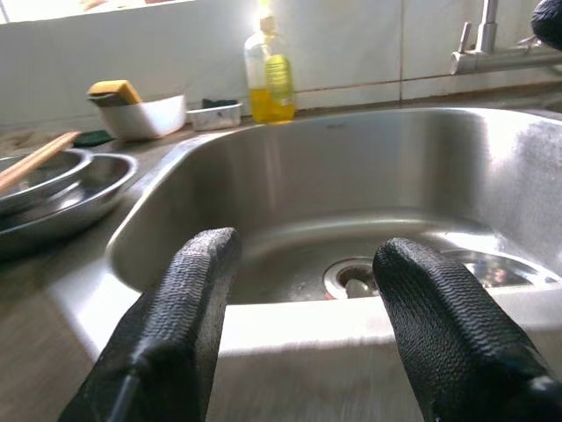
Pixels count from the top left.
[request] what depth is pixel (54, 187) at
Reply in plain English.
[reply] 0.212 meters or so.
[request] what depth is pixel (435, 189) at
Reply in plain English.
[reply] 0.544 meters or so.
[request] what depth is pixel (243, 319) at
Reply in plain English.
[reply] 0.141 meters or so.
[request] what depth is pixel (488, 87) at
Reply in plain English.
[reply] 0.577 meters or so.
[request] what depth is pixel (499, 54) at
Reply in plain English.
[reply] 0.464 meters or so.
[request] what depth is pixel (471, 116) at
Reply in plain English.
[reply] 0.486 meters or so.
